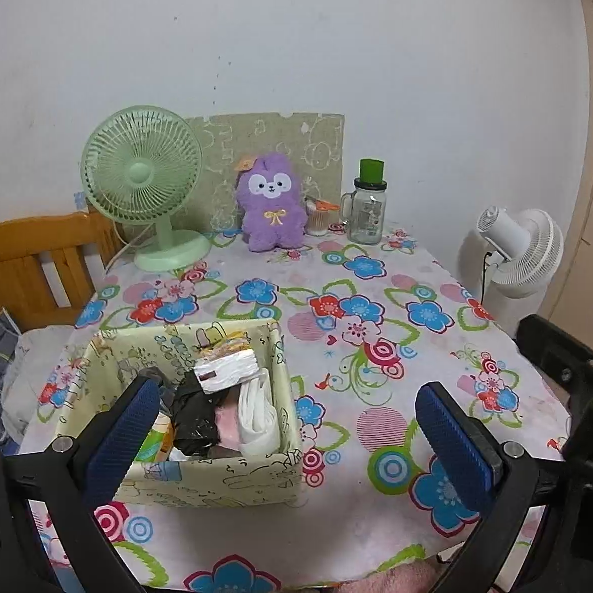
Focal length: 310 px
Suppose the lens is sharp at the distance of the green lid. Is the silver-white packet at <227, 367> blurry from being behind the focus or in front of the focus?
In front of the focus.

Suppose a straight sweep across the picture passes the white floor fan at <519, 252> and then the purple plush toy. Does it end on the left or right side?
Left.

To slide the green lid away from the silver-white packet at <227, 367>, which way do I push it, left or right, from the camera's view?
Right.

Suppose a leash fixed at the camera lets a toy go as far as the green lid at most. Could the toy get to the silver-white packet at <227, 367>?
Yes.

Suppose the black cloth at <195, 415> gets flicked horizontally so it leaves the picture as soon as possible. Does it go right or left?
Left.

